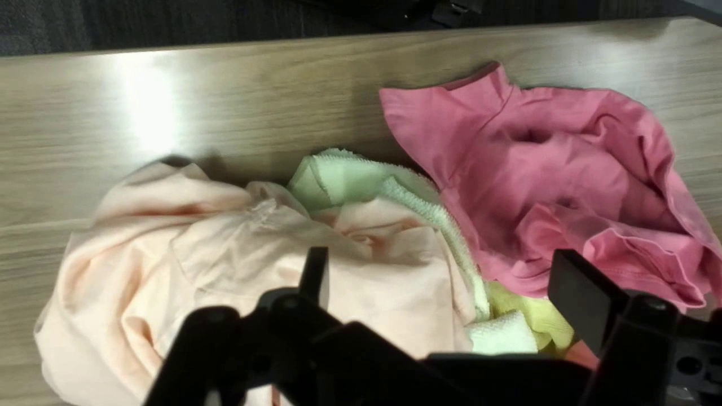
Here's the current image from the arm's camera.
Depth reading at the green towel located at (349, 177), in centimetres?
about 27.5 cm
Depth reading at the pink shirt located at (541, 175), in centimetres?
about 28.5 cm
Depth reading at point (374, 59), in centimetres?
about 28.8 cm
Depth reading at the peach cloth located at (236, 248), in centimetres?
about 22.0 cm
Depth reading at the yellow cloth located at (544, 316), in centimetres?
about 31.9 cm
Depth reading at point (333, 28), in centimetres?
about 98.0 cm
